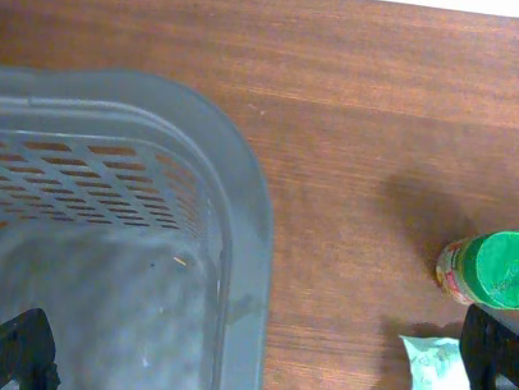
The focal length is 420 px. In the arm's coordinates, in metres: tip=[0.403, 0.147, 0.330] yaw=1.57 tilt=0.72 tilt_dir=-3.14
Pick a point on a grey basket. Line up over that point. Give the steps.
Grey basket: pixel (232, 209)
Going straight down, the gripper lands at: (257, 318)
Error right in the image ≈ -0.011 m
Error up in the image ≈ 0.042 m
Image right, in the arm's axes = (cos(yaw), sin(yaw)) = (cos(1.57), sin(1.57)) = (0.001, 1.000)
Image up, in the arm's axes = (-sin(yaw), cos(yaw)) = (-1.000, 0.001)
Move = error right · image right + error up · image up = -0.011 · (0.001, 1.000) + 0.042 · (-1.000, 0.001) = (-0.042, -0.011) m
Goal = tip + move = (0.403, 0.147) + (-0.042, -0.011) = (0.361, 0.136) m
Distance to move = √((-0.042)² + (-0.011)²) = 0.043 m
Lined up before moving (within 0.02 m)? 0.043 ≥ 0.02, so no
